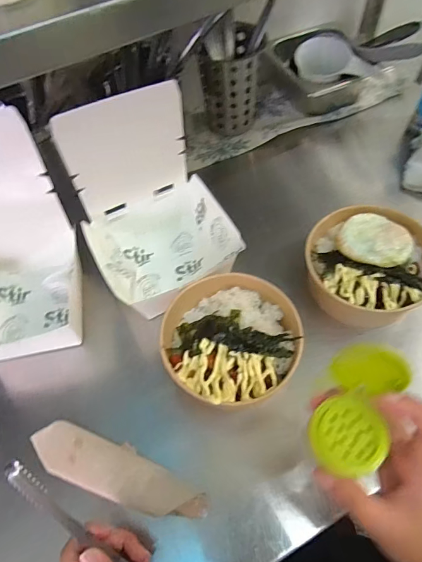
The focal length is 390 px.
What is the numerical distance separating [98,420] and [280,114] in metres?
0.543

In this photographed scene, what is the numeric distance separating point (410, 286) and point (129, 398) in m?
0.367

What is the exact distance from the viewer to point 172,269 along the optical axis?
50.1 cm

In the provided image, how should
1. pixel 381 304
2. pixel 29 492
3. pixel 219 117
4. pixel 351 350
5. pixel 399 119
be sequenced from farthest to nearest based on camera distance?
1. pixel 399 119
2. pixel 219 117
3. pixel 381 304
4. pixel 29 492
5. pixel 351 350

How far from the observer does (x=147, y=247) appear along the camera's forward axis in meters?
0.526

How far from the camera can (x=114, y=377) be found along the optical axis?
51.1 centimetres

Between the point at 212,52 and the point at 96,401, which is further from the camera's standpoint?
the point at 212,52

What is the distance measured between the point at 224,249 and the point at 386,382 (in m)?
0.248

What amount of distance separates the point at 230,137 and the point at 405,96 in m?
0.323

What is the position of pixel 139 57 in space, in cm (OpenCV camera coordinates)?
(-9.8, -30.8, 54.5)

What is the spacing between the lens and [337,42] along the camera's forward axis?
1.929 feet

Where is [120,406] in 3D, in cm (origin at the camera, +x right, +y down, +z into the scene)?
(-11.7, 16.3, 50.8)

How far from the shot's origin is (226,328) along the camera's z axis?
0.401 meters

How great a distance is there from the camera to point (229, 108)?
596 mm

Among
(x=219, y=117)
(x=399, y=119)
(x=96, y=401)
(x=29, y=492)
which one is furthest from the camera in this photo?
(x=399, y=119)

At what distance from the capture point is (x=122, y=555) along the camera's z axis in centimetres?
32.2

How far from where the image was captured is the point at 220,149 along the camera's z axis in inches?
24.25

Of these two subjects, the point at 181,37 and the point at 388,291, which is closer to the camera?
the point at 388,291

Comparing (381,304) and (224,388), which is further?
(381,304)

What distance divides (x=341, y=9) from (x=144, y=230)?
516mm

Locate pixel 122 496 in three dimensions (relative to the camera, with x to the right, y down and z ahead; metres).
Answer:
(-0.080, 0.194, 0.354)

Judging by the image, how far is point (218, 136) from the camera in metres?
0.633

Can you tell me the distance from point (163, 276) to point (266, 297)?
0.139 metres
